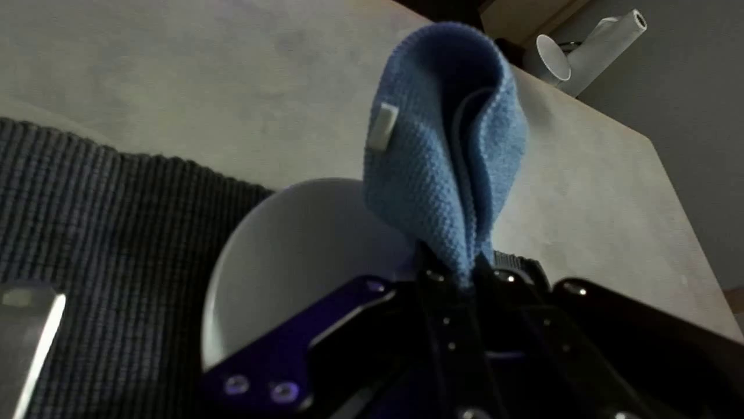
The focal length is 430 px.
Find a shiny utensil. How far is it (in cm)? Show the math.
Pixel: (27, 344)
Edges: (33, 282), (33, 393)
Apparent span = 393 - 282 = 111 px
Real span: about 3.0 cm
Depth = focal length * real span / apparent span = 430 * 3.0 / 111 = 11.6 cm
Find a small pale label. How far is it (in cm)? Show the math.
Pixel: (382, 126)
Edges: (374, 150), (389, 104)
Apparent span = sqrt((389 - 374)^2 + (150 - 104)^2) = 48 px
Real span: about 1.5 cm
Depth = focal length * real span / apparent span = 430 * 1.5 / 48 = 13.4 cm
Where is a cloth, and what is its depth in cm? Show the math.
Pixel: (427, 174)
Edges: (414, 238), (478, 31)
Apparent span = sqrt((478 - 414)^2 + (238 - 31)^2) = 217 px
Real span: about 6.8 cm
Depth = focal length * real span / apparent span = 430 * 6.8 / 217 = 13.5 cm
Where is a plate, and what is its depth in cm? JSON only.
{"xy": [302, 250], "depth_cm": 16.9}
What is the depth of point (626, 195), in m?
0.421
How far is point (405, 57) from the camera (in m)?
0.134
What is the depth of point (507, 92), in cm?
13.5
